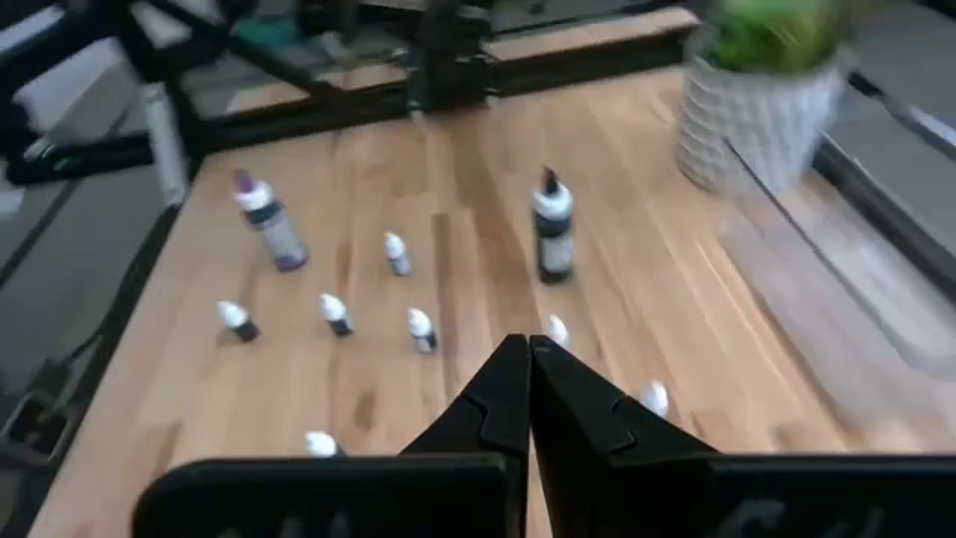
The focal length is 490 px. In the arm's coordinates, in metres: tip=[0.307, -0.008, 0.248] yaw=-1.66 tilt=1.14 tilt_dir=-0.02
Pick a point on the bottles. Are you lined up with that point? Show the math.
Bottles: pixel (553, 224)
Going straight down, the gripper lands: below the image
Gap right in the image ≈ 0.023 m
Gap up in the image ≈ 0.239 m
Image right, in the arm's axes = (cos(yaw), sin(yaw)) = (cos(-1.66), sin(-1.66)) = (-0.089, -0.996)
Image up, in the arm's axes = (-sin(yaw), cos(yaw)) = (0.996, -0.089)
Move = gap right × image right + gap up × image up = 0.023 × (-0.089, -0.996) + 0.239 × (0.996, -0.089) = (0.236, -0.044) m
Goal = tip + move = (0.307, -0.008) + (0.236, -0.044) = (0.543, -0.052) m
Distance to move = √(0.236² + (-0.044)²) = 0.240 m
Lined up (within 0.02 m)? 0.240 ≥ 0.02, so no
